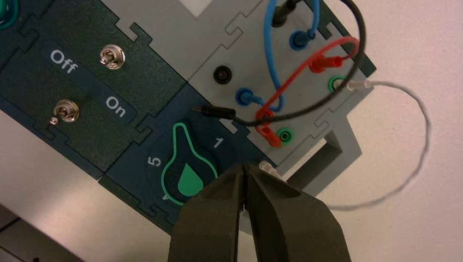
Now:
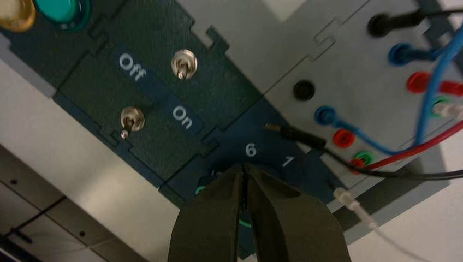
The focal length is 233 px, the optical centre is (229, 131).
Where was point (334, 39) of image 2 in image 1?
[242, 30]
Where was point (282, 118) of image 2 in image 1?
[207, 101]
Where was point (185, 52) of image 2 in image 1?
[112, 46]
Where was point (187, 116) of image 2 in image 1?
[120, 105]
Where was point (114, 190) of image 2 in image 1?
[65, 200]
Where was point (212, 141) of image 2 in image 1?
[146, 128]
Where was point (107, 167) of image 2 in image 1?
[57, 176]
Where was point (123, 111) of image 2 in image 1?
[57, 103]
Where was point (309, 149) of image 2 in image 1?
[234, 128]
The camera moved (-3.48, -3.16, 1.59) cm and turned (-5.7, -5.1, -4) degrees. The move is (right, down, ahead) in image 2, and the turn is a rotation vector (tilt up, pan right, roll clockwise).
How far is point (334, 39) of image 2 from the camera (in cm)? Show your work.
Match in image 1: (242, 30)
Lens distortion: small
Without the rotation = (242, 30) rotated by (5.7, 5.1, 4) degrees = (272, 2)
Shift in x = 272 - 334 = -62 px
Pixels from centre = 272 - 229 = 43 px
Depth = (focal length * move right - pixels from centre * move ahead) / shift = (233 * (-3.48) - 43 * 1.59) / (-62) = (-810.84 - 68.37) / (-62) = -879.21 / (-62) = 14.2 cm
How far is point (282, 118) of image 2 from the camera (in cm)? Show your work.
Match in image 1: (207, 101)
Lens distortion: small
Without the rotation = (207, 101) rotated by (5.7, 5.1, 4) degrees = (231, 76)
Shift in x = 231 - 282 = -51 px
Pixels from centre = 231 - 229 = 2 px
Depth = (focal length * move right - pixels from centre * move ahead) / shift = (233 * (-3.48) - 2 * 1.59) / (-51) = (-810.84 - 3.18) / (-51) = -814.02 / (-51) = 16.0 cm
